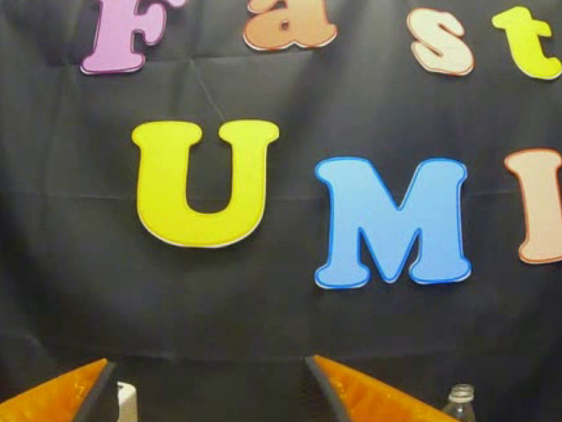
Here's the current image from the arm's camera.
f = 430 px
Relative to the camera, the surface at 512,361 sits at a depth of 81.8 centimetres.
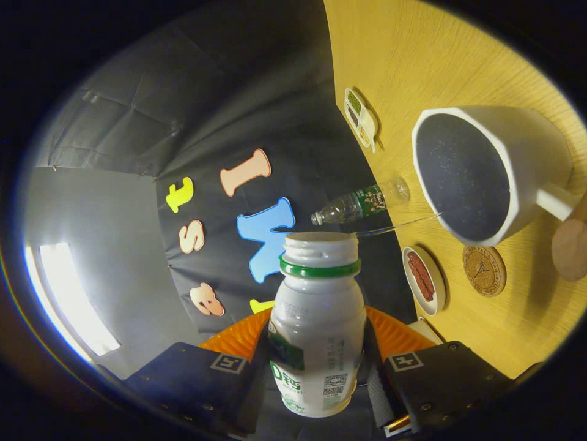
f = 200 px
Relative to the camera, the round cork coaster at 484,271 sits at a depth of 15.2 centimetres.
